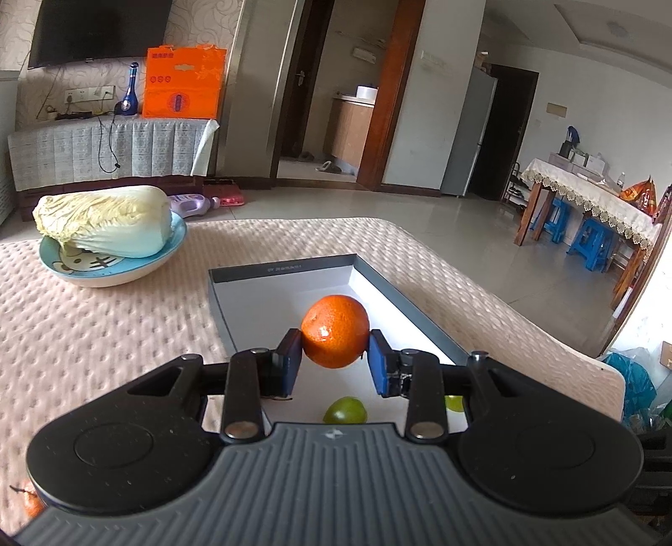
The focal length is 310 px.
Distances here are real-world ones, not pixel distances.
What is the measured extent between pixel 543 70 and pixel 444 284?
4.57 metres

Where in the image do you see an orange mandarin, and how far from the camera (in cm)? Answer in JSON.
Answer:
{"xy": [335, 331], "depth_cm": 13.8}

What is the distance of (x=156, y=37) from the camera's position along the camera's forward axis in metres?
1.23

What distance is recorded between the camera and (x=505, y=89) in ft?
10.97

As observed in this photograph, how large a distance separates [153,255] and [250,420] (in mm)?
327

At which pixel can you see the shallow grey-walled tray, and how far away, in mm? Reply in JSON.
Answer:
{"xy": [417, 315], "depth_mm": 290}

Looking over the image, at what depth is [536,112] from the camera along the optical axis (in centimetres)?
321.7

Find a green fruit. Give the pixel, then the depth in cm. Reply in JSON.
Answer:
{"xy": [345, 410], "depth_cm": 19.5}

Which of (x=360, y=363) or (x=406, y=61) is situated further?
(x=406, y=61)

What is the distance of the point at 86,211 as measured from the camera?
269 mm

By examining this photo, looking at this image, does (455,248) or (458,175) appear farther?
(458,175)

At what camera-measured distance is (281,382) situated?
0.332 ft

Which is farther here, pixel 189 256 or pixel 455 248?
pixel 455 248

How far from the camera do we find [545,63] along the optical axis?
2.90 meters

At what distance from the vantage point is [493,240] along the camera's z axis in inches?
94.04

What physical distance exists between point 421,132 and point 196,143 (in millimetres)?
1986

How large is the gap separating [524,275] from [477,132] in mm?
1887

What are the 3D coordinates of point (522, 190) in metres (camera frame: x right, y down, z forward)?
(2.449, -0.964, 3.491)

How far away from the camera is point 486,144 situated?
353.9 centimetres

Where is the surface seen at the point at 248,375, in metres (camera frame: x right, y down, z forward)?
(-0.025, 0.032, 0.084)
